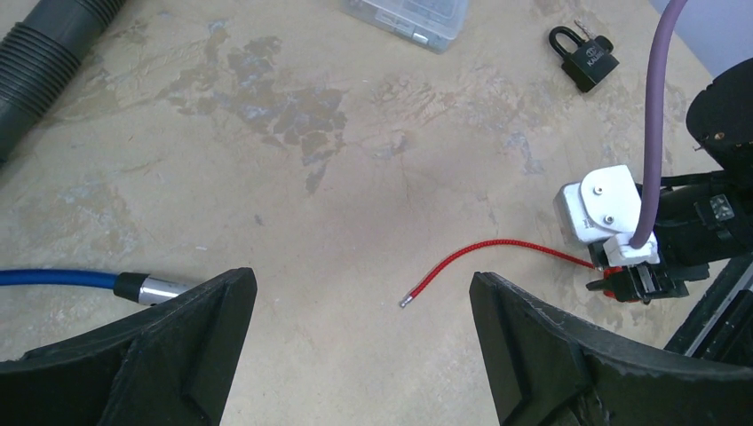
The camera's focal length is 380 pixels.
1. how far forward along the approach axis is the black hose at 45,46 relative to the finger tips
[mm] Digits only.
221
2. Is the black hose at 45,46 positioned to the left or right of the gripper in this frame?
left
